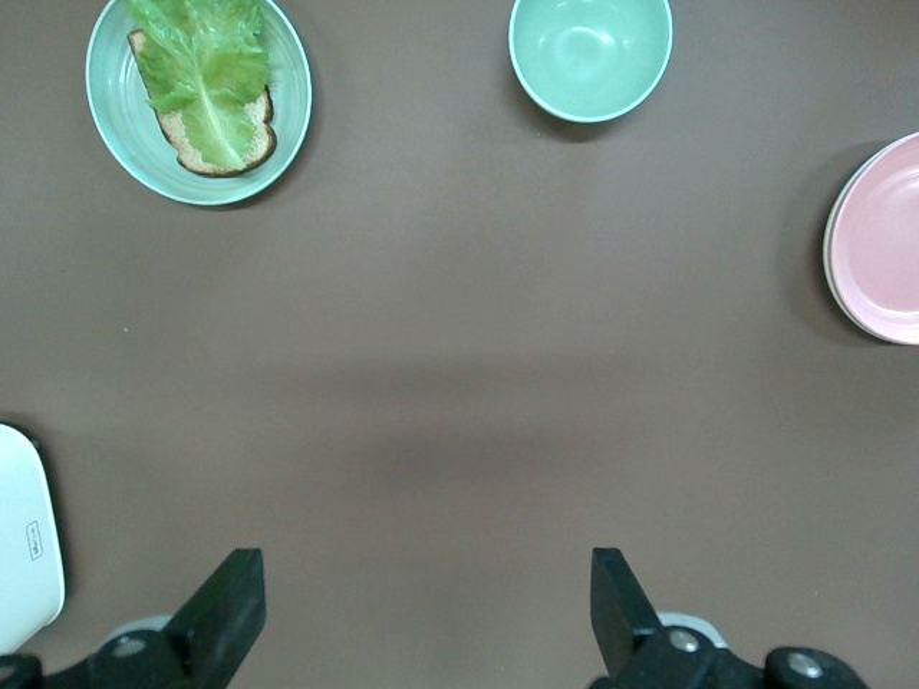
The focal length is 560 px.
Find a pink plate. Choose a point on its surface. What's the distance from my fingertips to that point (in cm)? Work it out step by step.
Where the fingertips would meet: at (429, 561), depth ≈ 16.4 cm
Pink plate: at (883, 237), depth ≈ 52.5 cm
Forward = object depth - fingertip depth = 52.5 - 16.4 = 36.1 cm
Right of the fingertips ≈ 41.0 cm
Down from the fingertips ≈ -17.0 cm
Distance = √(forward² + right² + down²) = √(36.1² + 41.0² + (-17.0)²) = 57.2 cm
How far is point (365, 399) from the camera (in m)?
0.56
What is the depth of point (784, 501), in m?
0.58
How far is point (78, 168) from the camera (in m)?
0.52
